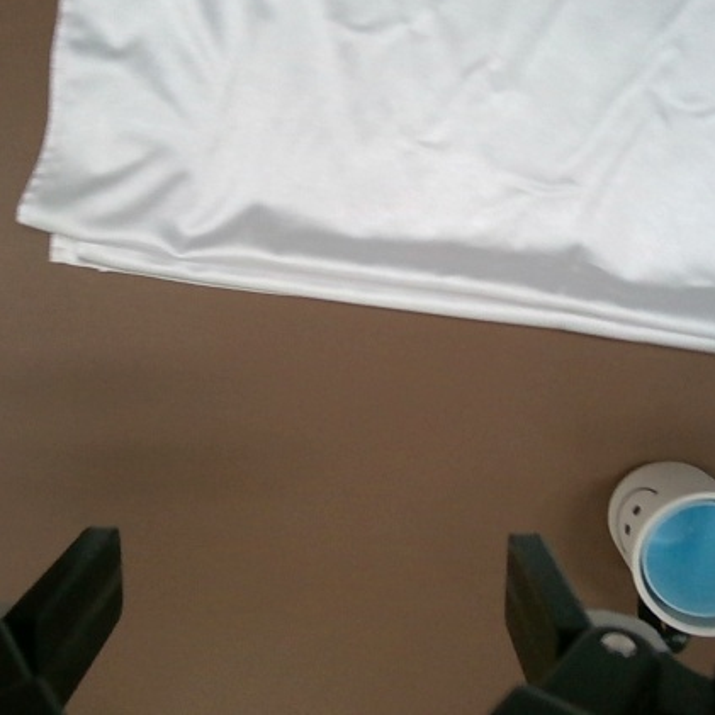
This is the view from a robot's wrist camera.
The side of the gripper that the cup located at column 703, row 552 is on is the right.
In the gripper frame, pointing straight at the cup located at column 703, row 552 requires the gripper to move down.
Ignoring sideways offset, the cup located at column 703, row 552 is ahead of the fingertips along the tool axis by 0.288 m.
